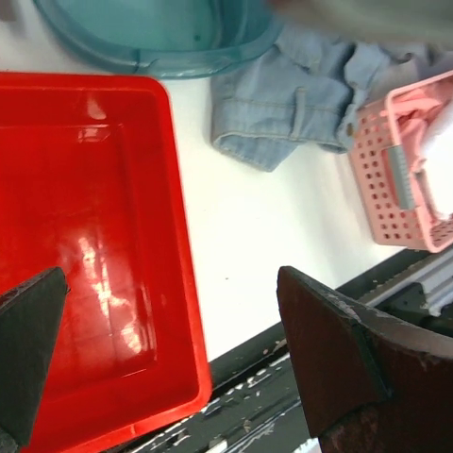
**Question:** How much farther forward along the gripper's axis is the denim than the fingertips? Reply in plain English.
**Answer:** 308 millimetres.

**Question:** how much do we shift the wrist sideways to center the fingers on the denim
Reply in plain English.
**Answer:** I'd say 150 millimetres right.

